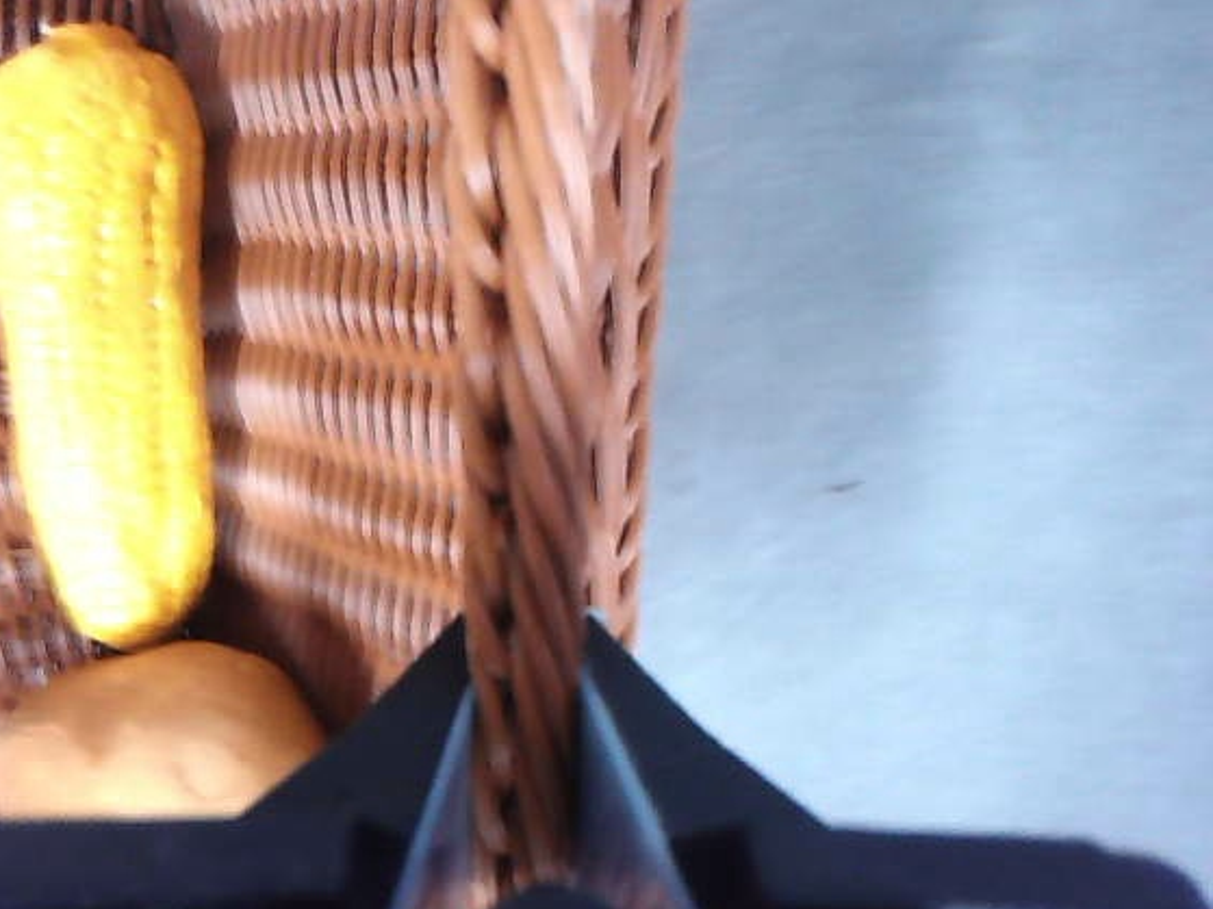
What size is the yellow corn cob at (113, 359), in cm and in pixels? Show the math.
Actual span ≈ 13.3 cm
Opposite edges: (72, 24), (149, 640)
Span in pixels = √((149 - 72)² + (640 - 24)²) = 621 px
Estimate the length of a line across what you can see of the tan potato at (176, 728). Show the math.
Actual span ≈ 6.5 cm
Opposite edges: (1, 728), (317, 728)
Span in pixels = 317 - 1 = 316 px
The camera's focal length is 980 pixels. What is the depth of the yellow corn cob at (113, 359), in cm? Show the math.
Depth = focal length · actual span / span in pixels = 980 · 13.3 / 621 = 21.0 cm
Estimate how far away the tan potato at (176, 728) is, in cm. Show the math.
Depth = focal length · actual span / span in pixels = 980 · 6.5 / 316 = 20.2 cm
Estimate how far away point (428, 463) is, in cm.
18.5
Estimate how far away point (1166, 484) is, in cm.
30.8
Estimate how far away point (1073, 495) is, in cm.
31.3
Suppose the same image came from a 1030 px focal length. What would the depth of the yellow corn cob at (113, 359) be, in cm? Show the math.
Depth = focal length · actual span / span in pixels = 1030 · 13.3 / 621 = 22.1 cm
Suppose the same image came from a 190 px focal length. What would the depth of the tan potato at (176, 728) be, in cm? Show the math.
Depth = focal length · actual span / span in pixels = 190 · 6.5 / 316 = 3.9 cm
